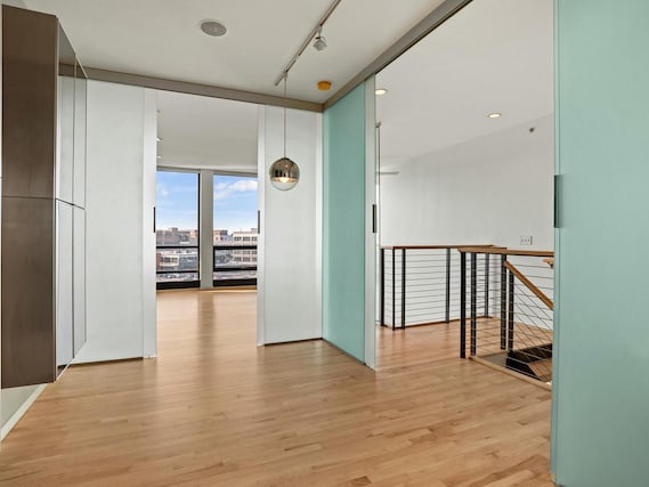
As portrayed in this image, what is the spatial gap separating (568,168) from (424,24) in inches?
61.0

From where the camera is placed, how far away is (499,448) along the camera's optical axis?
6.65 feet

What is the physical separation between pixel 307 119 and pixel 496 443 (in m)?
3.47

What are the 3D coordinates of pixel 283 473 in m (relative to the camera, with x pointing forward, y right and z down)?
(1.76, -0.20, 1.12)

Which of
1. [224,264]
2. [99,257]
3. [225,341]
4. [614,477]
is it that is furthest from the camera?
[224,264]

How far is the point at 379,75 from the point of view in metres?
3.38

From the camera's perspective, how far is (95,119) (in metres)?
3.23

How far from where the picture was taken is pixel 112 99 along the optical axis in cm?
330

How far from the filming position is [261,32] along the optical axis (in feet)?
8.93

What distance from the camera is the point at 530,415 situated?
2.43 metres

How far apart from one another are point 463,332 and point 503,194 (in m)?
2.74

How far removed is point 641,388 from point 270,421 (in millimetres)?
1838

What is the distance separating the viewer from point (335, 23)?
2626 millimetres

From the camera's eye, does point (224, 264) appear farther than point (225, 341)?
Yes

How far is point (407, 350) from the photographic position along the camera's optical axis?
380 cm

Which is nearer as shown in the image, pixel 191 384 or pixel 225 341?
pixel 191 384

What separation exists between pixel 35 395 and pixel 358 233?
2.84 m

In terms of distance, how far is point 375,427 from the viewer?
2212 millimetres

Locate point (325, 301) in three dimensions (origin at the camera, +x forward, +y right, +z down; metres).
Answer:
(4.19, 0.01, 0.67)

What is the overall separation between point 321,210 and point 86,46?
2611mm

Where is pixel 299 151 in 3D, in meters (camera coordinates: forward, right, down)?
(4.09, -0.29, -1.04)

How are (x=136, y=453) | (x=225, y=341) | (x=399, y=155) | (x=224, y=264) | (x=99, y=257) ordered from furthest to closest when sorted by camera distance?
(x=224, y=264) → (x=399, y=155) → (x=225, y=341) → (x=99, y=257) → (x=136, y=453)

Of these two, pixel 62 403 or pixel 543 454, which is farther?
pixel 62 403
